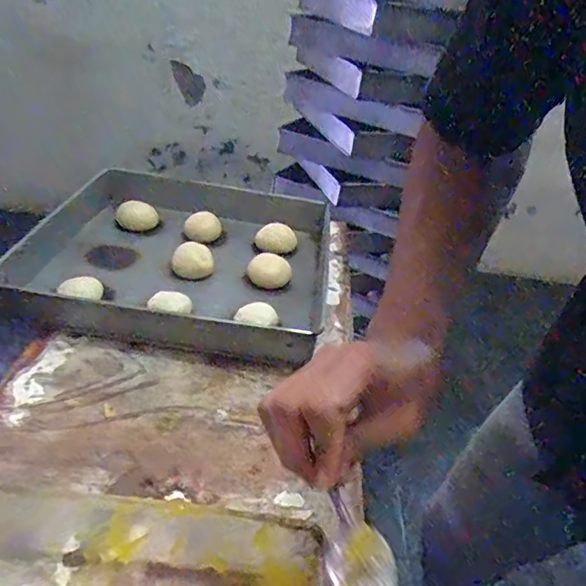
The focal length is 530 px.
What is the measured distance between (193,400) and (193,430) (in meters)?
0.047

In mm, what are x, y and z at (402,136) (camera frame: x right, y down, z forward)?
(230, -330, 1118)

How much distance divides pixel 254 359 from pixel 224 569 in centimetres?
26.7

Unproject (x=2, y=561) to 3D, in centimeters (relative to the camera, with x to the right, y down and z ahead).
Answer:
(-22.8, 21.1, 41.7)

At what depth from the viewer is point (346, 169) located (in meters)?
1.168

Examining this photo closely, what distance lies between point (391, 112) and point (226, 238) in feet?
1.502

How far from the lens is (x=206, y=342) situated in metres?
0.668

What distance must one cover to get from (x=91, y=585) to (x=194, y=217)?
2.031 ft

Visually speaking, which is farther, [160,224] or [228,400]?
[160,224]

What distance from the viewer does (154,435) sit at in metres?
0.553

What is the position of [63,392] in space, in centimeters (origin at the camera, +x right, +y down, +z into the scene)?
(-25.3, 10.9, 58.4)

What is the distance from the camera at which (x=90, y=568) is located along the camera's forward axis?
422 mm

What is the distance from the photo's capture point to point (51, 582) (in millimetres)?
410

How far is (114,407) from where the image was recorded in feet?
1.898

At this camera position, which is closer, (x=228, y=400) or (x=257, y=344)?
(x=228, y=400)

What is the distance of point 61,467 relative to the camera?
1.658 ft

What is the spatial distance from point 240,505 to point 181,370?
19.8cm

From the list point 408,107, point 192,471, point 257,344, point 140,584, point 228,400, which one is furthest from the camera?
point 408,107

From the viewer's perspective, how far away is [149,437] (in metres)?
0.550

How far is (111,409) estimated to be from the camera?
57.5 centimetres

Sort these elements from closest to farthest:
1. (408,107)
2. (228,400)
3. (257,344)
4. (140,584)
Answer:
(140,584)
(228,400)
(257,344)
(408,107)

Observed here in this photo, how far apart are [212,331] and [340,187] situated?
60.7cm
